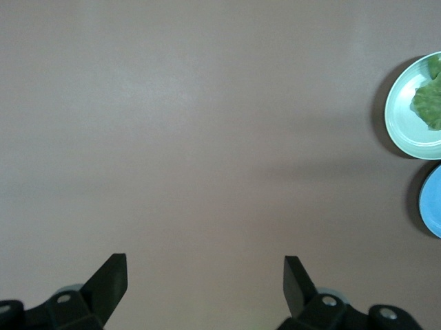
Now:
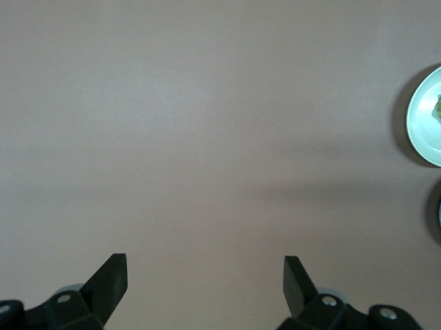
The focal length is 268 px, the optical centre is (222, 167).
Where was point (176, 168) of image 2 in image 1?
[168, 168]
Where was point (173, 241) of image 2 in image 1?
[169, 237]
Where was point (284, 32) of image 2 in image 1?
[265, 33]
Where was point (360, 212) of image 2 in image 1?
[344, 203]
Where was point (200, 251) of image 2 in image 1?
[195, 245]
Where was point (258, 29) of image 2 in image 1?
[239, 31]
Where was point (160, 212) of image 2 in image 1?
[155, 210]
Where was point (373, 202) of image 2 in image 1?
[357, 193]
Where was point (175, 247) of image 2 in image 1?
[171, 242]
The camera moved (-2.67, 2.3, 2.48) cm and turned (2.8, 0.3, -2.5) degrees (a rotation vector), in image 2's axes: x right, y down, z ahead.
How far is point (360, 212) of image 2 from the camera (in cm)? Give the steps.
Same point in image 1: (344, 203)
Lens distortion: small
With the camera's turn undone = (344, 203) rotated by (-2.8, -0.3, 2.5) degrees = (341, 222)
Shift in x = 341 − 360 = -19 px
Pixels from centre = 341 − 222 = 119 px
Depth = (focal length × move right − pixels from centre × move ahead) / shift = (268 × (-2.67) − 119 × 2.48) / (-19) = (-715.56 − 295.12) / (-19) = -1010.68 / (-19) = 53.2 cm
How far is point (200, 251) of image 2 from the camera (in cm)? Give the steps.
Same point in image 1: (195, 245)
Lens distortion: small
With the camera's turn undone = (195, 245) rotated by (-2.8, -0.3, 2.5) degrees = (189, 258)
Shift in x = 189 − 200 = -11 px
Pixels from centre = 189 − 222 = -33 px
Depth = (focal length × move right − pixels from centre × move ahead) / shift = (268 × (-2.67) − (-33) × 2.48) / (-11) = (-715.56 − (-81.84)) / (-11) = -633.72 / (-11) = 57.6 cm
